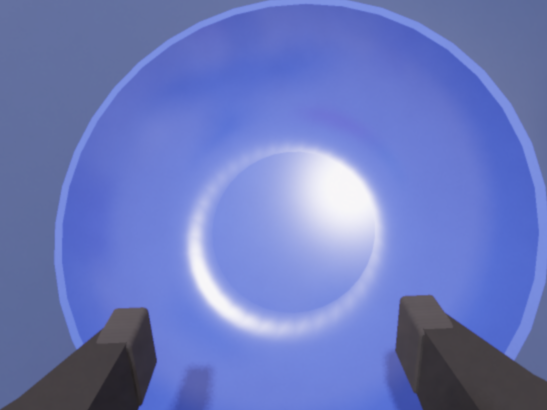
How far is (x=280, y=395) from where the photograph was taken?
0.15 m

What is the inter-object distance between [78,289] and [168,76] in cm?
9.2

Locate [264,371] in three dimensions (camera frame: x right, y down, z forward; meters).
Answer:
(-0.003, 0.064, 0.154)

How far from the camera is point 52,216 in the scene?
202mm

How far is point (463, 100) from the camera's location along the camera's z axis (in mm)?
147

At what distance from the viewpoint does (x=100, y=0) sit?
0.763ft

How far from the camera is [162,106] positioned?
0.578 feet

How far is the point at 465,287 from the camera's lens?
14.1cm

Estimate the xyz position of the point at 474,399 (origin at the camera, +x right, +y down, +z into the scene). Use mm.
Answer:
(34, 33, 68)

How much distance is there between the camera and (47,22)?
23.5cm

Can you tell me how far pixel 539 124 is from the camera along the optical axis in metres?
0.17

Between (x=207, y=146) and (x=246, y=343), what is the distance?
0.09m
